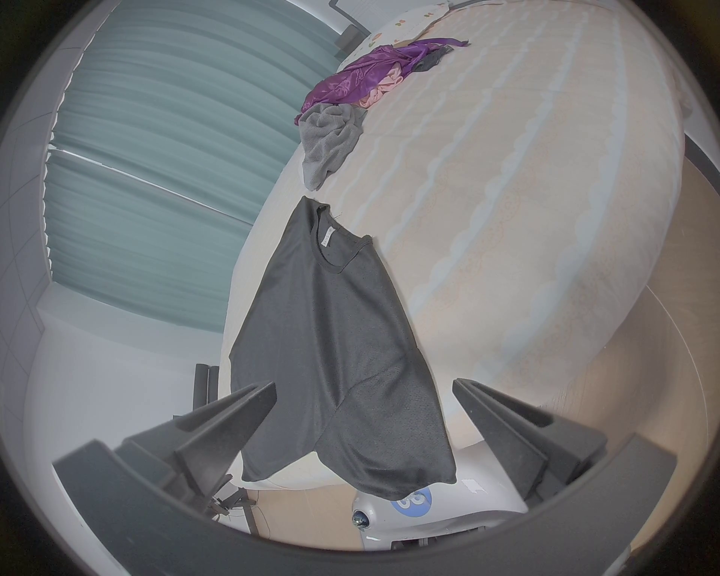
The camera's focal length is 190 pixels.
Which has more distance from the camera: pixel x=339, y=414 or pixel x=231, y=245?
pixel x=231, y=245
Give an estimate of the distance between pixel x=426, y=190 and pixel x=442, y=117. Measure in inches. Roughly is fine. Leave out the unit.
5
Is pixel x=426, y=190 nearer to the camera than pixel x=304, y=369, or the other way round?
pixel x=426, y=190
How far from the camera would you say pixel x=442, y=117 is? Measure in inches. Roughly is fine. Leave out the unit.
8
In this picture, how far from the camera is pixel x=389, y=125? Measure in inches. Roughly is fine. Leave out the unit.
11
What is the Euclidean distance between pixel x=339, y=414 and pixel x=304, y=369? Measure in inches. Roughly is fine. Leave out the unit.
4
